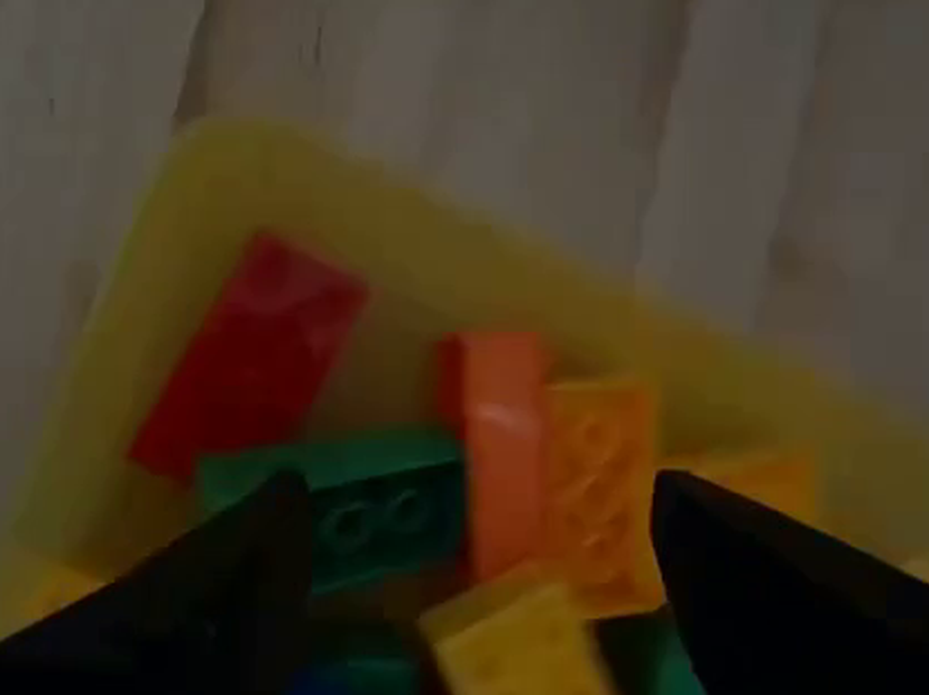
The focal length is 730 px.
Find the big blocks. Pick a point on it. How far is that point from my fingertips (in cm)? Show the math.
Where the fingertips would meet: pixel (492, 510), depth ≈ 11.0 cm
Big blocks: pixel (474, 523), depth ≈ 17.4 cm
Forward = object depth - fingertip depth = 17.4 - 11.0 = 6.4 cm
Right of the fingertips ≈ 0.2 cm
Down from the fingertips ≈ 1.5 cm
Total distance = √(forward² + right² + down²) = √(6.4² + 0.2² + 1.5²) = 6.6 cm
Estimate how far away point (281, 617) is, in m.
0.089
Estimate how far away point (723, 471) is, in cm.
19.5
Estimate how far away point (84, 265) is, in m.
0.187
